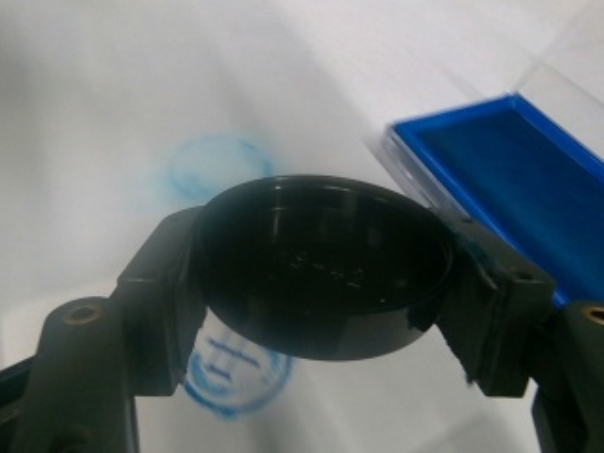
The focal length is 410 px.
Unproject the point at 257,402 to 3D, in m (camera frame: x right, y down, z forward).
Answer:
(-0.015, 0.058, 0.133)

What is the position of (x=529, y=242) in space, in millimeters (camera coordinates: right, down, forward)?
(92, 6, 169)

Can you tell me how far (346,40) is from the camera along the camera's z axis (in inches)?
11.09

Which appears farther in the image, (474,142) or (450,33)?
(450,33)

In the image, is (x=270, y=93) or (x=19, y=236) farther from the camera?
(x=270, y=93)

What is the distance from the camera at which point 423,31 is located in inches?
11.88

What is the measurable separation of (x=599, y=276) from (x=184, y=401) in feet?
0.526

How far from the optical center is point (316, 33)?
0.285 metres

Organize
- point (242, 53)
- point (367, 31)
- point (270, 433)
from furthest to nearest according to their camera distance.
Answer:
point (367, 31) → point (242, 53) → point (270, 433)

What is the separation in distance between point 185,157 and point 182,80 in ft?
0.215

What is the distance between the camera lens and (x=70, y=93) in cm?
21.9

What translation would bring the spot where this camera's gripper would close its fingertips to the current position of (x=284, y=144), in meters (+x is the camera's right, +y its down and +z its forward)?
(-0.013, -0.049, 0.098)

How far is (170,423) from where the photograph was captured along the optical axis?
0.126m

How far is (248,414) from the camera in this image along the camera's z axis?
0.428ft

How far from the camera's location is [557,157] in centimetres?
20.5

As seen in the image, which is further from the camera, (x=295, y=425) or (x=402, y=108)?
(x=402, y=108)

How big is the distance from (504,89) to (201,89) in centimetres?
19.0

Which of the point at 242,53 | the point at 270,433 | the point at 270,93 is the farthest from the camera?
the point at 242,53

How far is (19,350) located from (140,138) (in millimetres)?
112

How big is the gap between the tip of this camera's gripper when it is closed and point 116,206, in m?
0.107

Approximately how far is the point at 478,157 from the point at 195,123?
14.3 cm

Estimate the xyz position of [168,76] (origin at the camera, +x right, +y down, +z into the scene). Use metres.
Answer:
(-0.078, -0.088, 0.237)

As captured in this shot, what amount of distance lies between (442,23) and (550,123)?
0.459 feet

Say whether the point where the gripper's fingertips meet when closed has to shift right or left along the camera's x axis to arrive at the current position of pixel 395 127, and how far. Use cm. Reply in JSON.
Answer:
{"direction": "right", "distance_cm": 4.3}

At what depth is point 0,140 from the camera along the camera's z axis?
193mm

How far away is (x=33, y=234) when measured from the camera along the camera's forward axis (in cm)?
16.2

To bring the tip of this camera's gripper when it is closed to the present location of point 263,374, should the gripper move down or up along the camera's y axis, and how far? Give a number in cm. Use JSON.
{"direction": "down", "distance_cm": 4.4}
